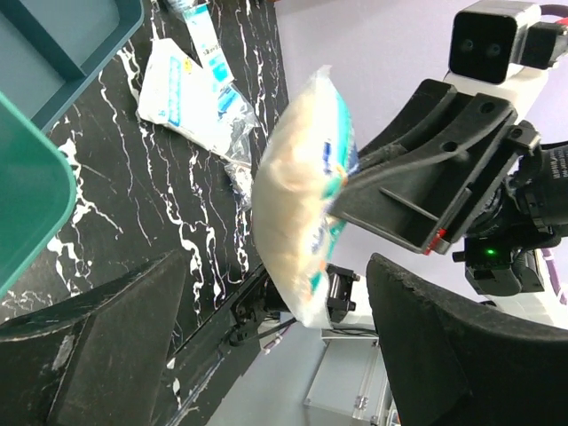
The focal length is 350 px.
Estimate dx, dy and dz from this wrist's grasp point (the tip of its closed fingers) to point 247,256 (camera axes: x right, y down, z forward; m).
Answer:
(-0.046, 0.046, 0.395)

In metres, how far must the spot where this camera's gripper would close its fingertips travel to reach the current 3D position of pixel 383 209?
0.080

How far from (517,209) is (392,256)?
52.5 cm

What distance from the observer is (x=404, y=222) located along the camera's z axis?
8.27 inches

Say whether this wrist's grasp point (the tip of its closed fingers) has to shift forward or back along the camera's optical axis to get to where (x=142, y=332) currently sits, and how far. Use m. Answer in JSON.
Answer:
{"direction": "back", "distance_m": 0.044}

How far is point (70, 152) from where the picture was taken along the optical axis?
0.937ft

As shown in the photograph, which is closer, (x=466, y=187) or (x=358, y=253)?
(x=466, y=187)

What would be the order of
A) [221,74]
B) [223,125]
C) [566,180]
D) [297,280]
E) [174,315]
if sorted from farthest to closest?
[221,74] > [223,125] > [566,180] > [297,280] > [174,315]

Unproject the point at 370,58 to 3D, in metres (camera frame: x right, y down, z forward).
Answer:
(0.173, -0.292, 0.642)

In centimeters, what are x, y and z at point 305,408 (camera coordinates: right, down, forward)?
(6.2, 42.6, 76.0)

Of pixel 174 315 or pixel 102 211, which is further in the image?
pixel 102 211

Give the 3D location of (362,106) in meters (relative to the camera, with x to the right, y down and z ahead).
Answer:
(0.166, -0.212, 0.678)

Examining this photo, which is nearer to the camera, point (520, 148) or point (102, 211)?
point (520, 148)

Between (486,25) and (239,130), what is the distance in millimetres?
305

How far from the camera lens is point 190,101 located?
0.388 meters

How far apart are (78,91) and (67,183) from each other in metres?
0.144

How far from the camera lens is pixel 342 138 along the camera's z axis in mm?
143

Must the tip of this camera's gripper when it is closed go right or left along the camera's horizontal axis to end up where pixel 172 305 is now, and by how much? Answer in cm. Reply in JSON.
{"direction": "left", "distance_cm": 3.9}

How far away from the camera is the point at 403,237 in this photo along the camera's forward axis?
0.211m

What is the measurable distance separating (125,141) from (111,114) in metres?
0.027

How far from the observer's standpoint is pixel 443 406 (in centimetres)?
7.9

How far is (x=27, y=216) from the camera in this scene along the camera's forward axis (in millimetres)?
160

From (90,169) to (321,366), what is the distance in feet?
2.350

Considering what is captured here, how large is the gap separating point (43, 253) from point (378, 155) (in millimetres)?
255

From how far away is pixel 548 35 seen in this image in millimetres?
196

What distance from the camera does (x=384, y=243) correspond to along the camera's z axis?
0.782 meters

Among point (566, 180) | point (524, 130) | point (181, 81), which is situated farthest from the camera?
point (181, 81)
